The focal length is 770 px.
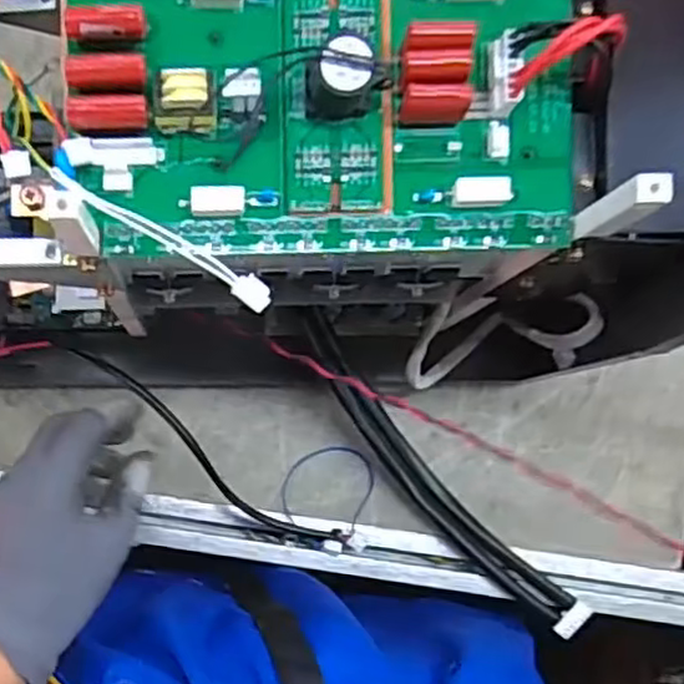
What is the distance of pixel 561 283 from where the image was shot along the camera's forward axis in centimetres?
52.4

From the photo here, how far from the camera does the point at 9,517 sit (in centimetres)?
38.3

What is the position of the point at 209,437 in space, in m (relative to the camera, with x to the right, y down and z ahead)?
(-0.102, 0.074, 0.576)

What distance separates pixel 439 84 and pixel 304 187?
6.7 cm

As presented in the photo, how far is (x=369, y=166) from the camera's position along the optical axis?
35.7cm

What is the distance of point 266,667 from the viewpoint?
39.1 centimetres

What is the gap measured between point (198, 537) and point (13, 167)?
322 mm

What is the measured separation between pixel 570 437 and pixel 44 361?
397mm

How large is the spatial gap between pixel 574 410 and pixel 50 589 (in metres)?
0.415

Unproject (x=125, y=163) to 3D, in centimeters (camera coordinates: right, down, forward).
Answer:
(-9.5, -7.4, 33.9)

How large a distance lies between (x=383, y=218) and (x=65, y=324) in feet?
0.967

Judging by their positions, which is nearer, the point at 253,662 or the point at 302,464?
the point at 253,662

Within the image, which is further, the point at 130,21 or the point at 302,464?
the point at 302,464

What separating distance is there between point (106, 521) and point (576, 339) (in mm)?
304

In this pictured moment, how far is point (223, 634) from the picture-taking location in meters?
0.426

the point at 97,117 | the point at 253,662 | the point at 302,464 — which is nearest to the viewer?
the point at 97,117

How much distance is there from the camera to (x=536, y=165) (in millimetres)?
372

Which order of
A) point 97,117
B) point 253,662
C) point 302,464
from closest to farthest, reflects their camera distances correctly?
point 97,117 → point 253,662 → point 302,464

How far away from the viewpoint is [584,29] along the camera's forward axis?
1.115 ft

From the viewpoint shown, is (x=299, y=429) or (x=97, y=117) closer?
(x=97, y=117)

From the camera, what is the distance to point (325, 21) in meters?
0.364

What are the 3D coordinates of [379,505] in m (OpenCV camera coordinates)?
(0.025, 0.125, 0.579)

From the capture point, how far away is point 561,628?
58.7cm
